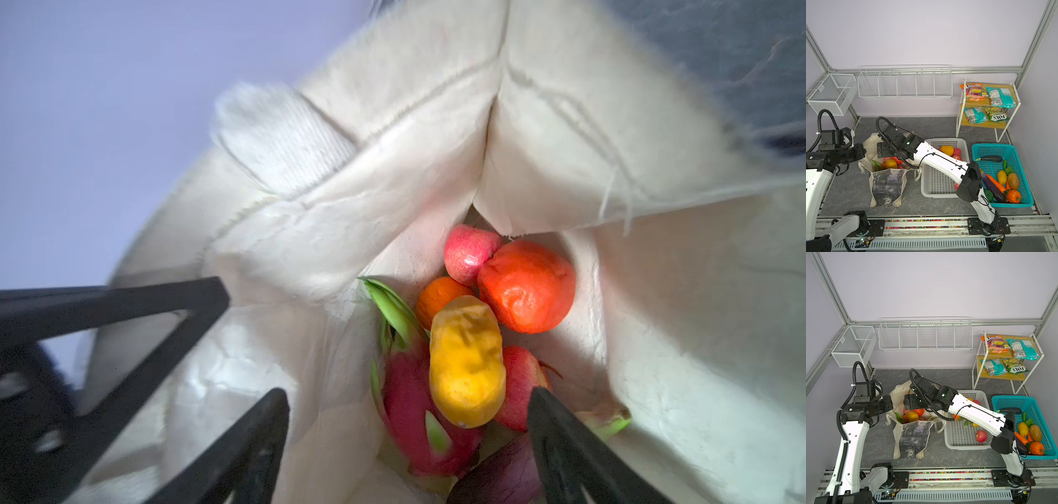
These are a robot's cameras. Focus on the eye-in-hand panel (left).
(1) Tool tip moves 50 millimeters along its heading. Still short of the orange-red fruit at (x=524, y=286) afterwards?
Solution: yes
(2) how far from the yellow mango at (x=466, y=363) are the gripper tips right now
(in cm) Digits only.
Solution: 10.8
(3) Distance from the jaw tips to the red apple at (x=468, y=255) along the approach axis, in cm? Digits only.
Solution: 15.4
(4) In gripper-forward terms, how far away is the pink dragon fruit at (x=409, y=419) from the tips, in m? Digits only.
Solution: 0.088
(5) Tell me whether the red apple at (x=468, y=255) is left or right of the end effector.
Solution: right
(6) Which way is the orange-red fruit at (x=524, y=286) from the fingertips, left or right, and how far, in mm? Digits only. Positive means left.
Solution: -90
